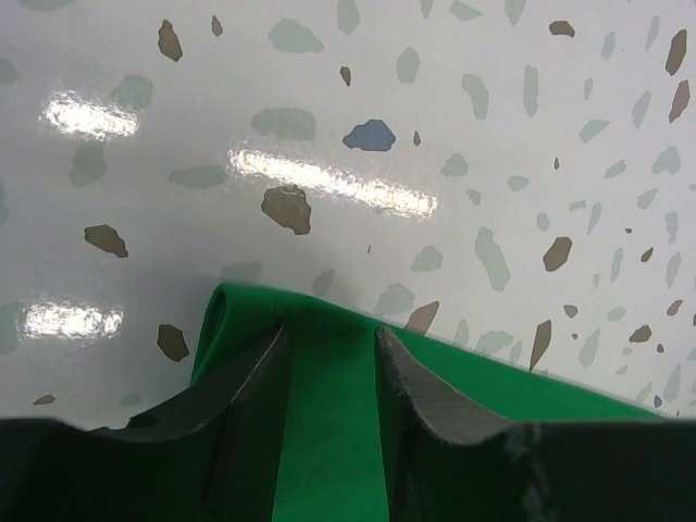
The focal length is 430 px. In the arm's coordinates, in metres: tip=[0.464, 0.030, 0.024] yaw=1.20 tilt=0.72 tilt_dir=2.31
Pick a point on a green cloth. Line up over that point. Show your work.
Green cloth: at (330, 475)
Going straight down, the gripper lands at: (323, 326)
Offset right in the image ≈ 0.004 m
Offset up in the image ≈ -0.069 m
Image right, in the arm's axes = (cos(yaw), sin(yaw)) = (cos(1.20), sin(1.20)) = (0.362, 0.932)
Image up, in the arm's axes = (-sin(yaw), cos(yaw)) = (-0.932, 0.362)
Move = offset right × image right + offset up × image up = 0.004 × (0.362, 0.932) + (-0.069) × (-0.932, 0.362) = (0.066, -0.021) m
Target = tip + move = (0.464, 0.030) + (0.066, -0.021) = (0.530, 0.009) m
Length of the move = √(0.066² + (-0.021)²) = 0.069 m
Lined up before the move (within 0.02 m)? 0.069 ≥ 0.02, so no
